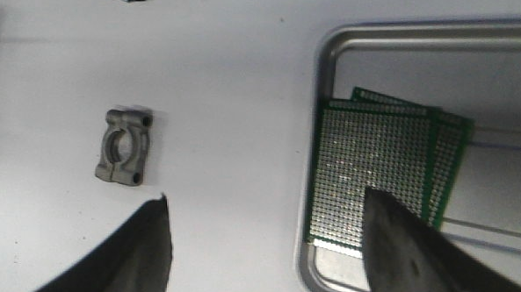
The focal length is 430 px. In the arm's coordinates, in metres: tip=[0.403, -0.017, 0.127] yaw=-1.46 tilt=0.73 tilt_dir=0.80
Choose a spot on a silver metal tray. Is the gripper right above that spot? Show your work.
Silver metal tray: at (477, 70)
Spot straight below the gripper: (387, 207)
Offset right in the image ≈ 0.047 m
Offset up in the image ≈ 0.063 m
Image right, in the arm's axes = (cos(yaw), sin(yaw)) = (cos(-1.46), sin(-1.46)) = (0.111, -0.994)
Image up, in the arm's axes = (-sin(yaw), cos(yaw)) = (0.994, 0.111)
Move = offset right × image right + offset up × image up = 0.047 × (0.111, -0.994) + 0.063 × (0.994, 0.111) = (0.068, -0.040) m
New position = tip + move = (0.403, -0.017) + (0.068, -0.040) = (0.471, -0.057) m
Length of the move = √(0.068² + (-0.040)²) = 0.079 m
Lined up (within 0.02 m)? 0.079 ≥ 0.02, so no
